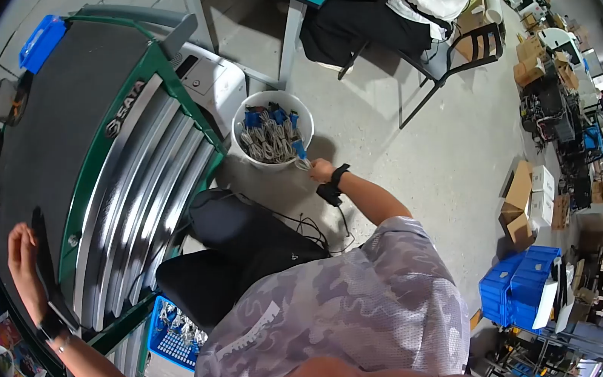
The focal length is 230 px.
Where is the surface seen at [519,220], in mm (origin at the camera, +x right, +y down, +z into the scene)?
(1699, 242, 1191)

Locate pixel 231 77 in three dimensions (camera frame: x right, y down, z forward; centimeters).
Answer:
(-25.3, -39.9, 74.4)

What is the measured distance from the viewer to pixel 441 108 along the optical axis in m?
1.33

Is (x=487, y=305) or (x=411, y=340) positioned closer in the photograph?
(x=411, y=340)

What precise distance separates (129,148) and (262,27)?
121.3cm

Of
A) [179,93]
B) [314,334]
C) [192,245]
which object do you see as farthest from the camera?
[192,245]

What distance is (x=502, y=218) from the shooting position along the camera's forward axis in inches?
51.43

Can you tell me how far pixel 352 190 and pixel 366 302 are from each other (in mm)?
333

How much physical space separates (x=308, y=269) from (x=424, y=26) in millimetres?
919

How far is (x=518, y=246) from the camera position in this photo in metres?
1.22

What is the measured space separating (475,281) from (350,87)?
1.73m

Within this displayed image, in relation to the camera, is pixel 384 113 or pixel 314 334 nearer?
pixel 314 334

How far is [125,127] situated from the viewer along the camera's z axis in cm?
27.4

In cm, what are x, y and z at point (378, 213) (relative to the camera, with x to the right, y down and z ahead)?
(15.8, 5.2, 45.7)

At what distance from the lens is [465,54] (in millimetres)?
1399

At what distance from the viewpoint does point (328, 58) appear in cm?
112.7

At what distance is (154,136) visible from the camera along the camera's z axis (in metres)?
0.39

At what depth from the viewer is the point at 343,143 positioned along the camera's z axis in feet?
3.98

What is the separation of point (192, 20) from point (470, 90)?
79.63 inches

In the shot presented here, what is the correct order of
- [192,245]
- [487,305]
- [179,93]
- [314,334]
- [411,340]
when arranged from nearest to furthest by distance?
[411,340] → [314,334] → [179,93] → [192,245] → [487,305]

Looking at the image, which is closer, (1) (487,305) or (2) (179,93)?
(2) (179,93)

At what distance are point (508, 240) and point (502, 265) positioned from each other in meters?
0.22

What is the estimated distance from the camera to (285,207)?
1148 millimetres
